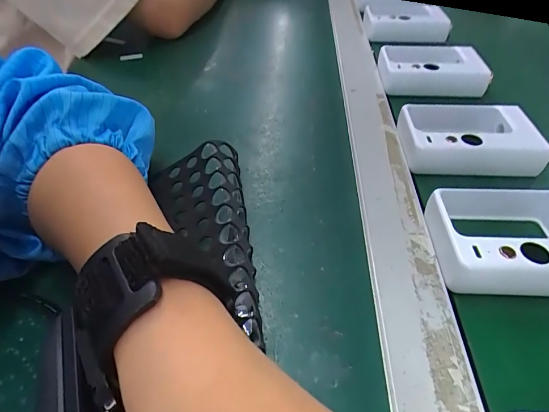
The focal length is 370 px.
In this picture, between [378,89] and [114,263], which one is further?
[378,89]

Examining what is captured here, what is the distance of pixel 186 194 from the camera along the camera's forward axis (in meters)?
0.230

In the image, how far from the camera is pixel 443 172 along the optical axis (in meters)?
0.274

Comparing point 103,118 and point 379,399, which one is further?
point 103,118

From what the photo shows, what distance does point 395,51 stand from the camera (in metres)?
0.373

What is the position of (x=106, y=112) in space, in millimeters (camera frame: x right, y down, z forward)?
(-88, -49, 193)

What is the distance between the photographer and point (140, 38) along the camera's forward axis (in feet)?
1.208

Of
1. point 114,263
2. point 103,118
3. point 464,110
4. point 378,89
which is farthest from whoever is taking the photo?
point 378,89

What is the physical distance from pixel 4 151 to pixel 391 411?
21.3cm

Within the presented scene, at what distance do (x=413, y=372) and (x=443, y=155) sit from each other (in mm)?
154

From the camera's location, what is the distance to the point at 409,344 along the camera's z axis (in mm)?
183

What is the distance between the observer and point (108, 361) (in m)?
0.115

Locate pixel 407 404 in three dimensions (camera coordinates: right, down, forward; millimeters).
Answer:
(59, 88, 164)

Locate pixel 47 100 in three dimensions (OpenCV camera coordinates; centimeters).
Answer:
(-11.1, -5.2, 18.0)

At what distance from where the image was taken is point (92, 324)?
0.374 ft

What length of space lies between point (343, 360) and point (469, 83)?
290 mm

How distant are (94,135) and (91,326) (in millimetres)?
111

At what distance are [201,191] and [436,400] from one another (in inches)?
6.50

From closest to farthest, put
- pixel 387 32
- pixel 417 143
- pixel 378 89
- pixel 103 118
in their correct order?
pixel 103 118
pixel 417 143
pixel 378 89
pixel 387 32

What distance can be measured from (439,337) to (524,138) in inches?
6.63

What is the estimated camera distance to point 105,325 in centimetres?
11.3

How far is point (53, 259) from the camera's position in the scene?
0.210 m

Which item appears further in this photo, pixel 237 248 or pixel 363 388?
pixel 237 248
